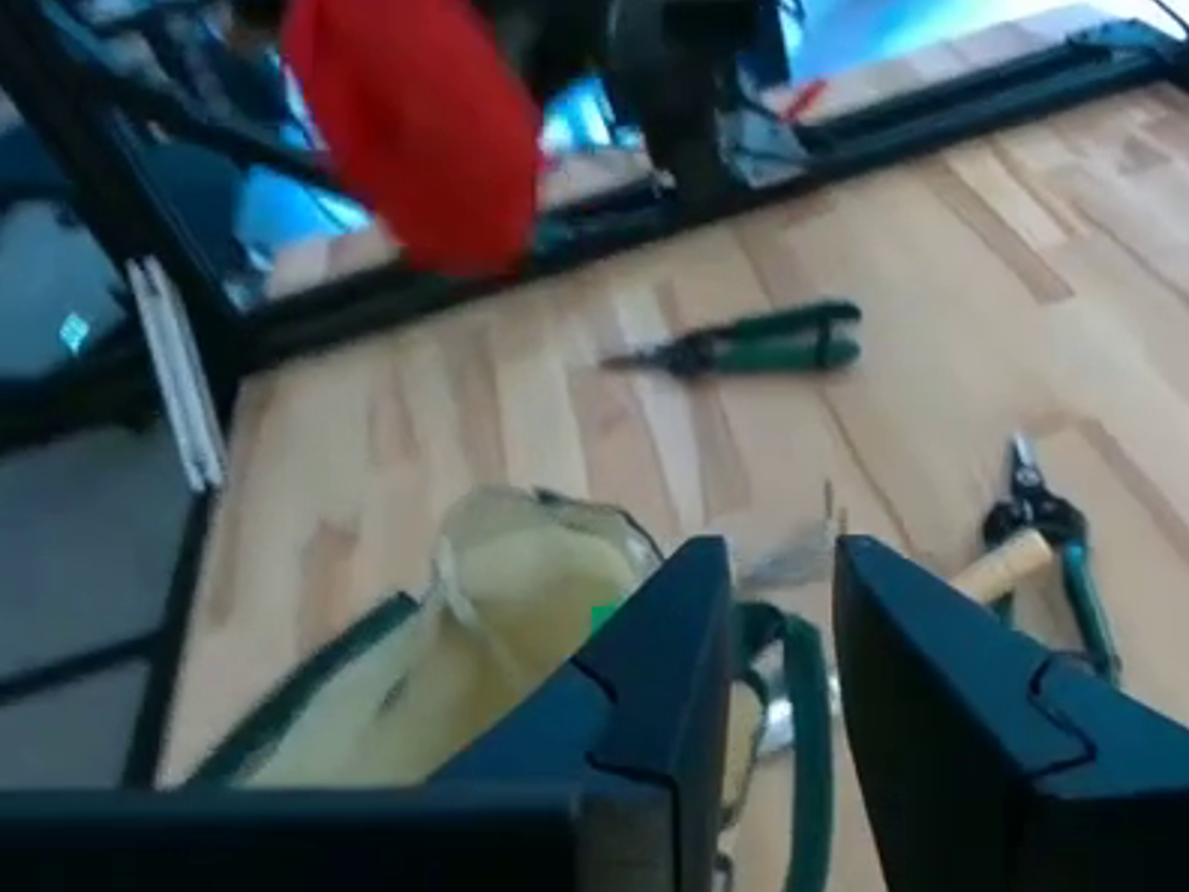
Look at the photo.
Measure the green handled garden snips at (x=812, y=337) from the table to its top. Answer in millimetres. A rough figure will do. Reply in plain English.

I'd say 16 millimetres.

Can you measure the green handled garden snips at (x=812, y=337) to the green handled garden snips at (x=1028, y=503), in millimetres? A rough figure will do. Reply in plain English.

About 180 millimetres apart.

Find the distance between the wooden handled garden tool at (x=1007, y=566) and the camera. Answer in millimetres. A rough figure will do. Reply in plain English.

The wooden handled garden tool at (x=1007, y=566) sits about 411 millimetres away.

